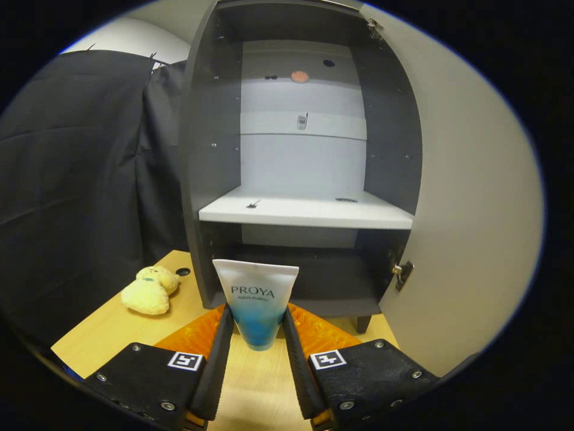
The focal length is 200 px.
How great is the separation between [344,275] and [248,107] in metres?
0.187

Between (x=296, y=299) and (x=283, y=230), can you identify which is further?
(x=283, y=230)

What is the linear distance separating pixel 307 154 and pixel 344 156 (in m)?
0.034

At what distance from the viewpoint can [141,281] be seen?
0.417 ft

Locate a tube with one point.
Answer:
(255, 299)

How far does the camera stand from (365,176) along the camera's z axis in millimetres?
167

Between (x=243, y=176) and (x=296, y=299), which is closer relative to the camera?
(x=296, y=299)

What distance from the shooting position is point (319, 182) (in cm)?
17.4

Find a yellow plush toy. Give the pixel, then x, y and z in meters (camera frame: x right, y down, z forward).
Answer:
[149,291], at (-0.112, 0.073, 0.122)

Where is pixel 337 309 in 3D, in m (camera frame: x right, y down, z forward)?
(0.034, 0.066, 0.108)

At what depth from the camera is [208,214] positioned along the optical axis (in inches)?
3.47

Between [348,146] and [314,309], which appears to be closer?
[314,309]

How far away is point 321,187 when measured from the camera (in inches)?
6.85

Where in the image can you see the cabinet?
[208, 179]

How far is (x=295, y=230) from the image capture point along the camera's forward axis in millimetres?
188

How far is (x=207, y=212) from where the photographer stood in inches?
3.48

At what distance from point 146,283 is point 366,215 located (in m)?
0.175

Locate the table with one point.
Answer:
[255, 384]

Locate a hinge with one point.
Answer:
[402, 274]

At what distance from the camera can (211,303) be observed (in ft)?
0.339

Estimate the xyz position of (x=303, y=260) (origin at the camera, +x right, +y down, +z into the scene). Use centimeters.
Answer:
(1.5, 4.4, 16.6)

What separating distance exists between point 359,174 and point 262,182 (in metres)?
0.089

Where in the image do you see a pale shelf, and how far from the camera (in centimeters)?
(303, 212), 9.3 centimeters
